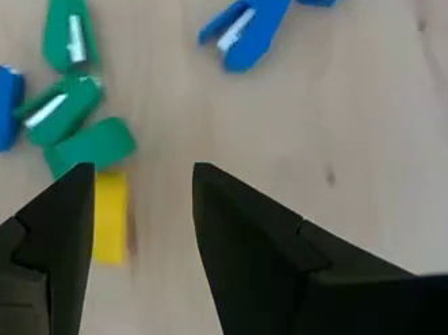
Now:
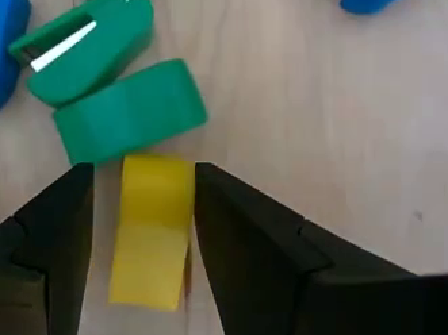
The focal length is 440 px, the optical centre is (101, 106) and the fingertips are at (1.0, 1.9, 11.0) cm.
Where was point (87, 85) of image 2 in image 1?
[62, 134]
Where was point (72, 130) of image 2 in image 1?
[55, 162]
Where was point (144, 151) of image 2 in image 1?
[104, 171]
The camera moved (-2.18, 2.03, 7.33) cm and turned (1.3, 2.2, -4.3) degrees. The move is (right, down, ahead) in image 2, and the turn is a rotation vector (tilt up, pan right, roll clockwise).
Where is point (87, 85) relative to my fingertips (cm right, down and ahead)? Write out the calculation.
Same point in image 1: (62, 134)
Lens distortion: small
Corrected for the turn = (62, 134) rotated by (-1.3, -2.2, 4.3) degrees = (42, 141)
Parallax in y = 141 - 85 = 56 px
Pixels from centre = 141 - 106 = 35 px
Depth = (focal length · move down - pixels from centre · move ahead) / parallax = (440 · 2.03 - 35 · 7.33) / 56 = (893.2 - 256.55) / 56 = 636.65 / 56 = 11.4 cm
Right of the camera = (x - centre x) · depth / focal length = (87 - 101) · 11.4 / 440 = -0.4 cm
Down from the camera = (y - centre y) · depth / focal length = (85 - 106) · 11.4 / 440 = -0.5 cm
Offset = (right, down, depth) - fingertips = (-0.4, -0.5, 11.4) - (1.0, 1.9, 11.0) = (-1.4, -2.4, 0.4) cm
Would the fingertips close on that exact spot? no
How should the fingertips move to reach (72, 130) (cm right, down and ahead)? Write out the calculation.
Same point in image 1: (55, 162)
Lens distortion: small
Corrected for the turn = (55, 162) rotated by (-1.3, -2.2, 4.3) degrees = (33, 168)
Parallax in x = 33 - 72 = -39 px
Pixels from centre = 33 - 101 = -68 px
Depth = (focal length · move right - pixels from centre · move ahead) / parallax = (440 · (-2.18) - (-68) · 7.33) / (-39) = (-959.2 - (-498.44)) / (-39) = -460.76 / (-39) = 11.8 cm
Right of the camera = (x - centre x) · depth / focal length = (72 - 101) · 11.8 / 440 = -0.8 cm
Down from the camera = (y - centre y) · depth / focal length = (130 - 106) · 11.8 / 440 = 0.6 cm
Offset = (right, down, depth) - fingertips = (-0.8, 0.6, 11.8) - (1.0, 1.9, 11.0) = (-1.8, -1.3, 0.8) cm
Would the fingertips close on that exact spot? maybe
